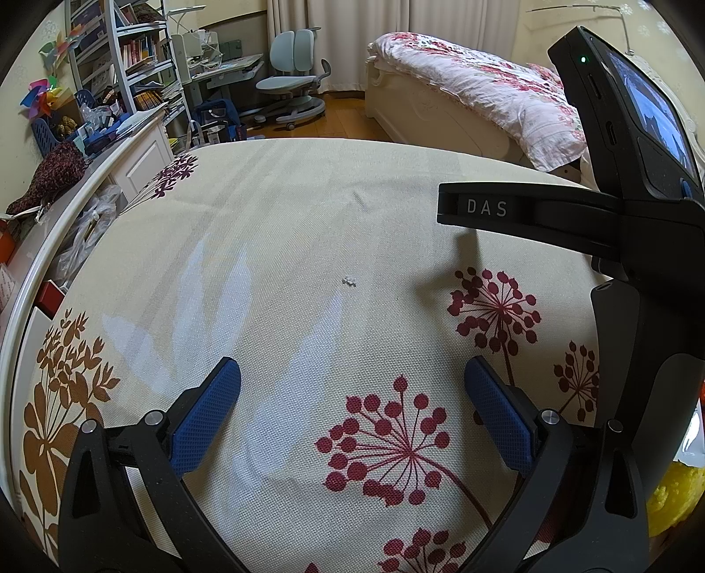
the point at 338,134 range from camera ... 163.3 centimeters
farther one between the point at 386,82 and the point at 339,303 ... the point at 386,82
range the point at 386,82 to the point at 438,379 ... 179.7 centimeters
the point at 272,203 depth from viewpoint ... 17.8 centimeters
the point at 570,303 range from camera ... 12.7 centimeters
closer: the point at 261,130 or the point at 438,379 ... the point at 438,379
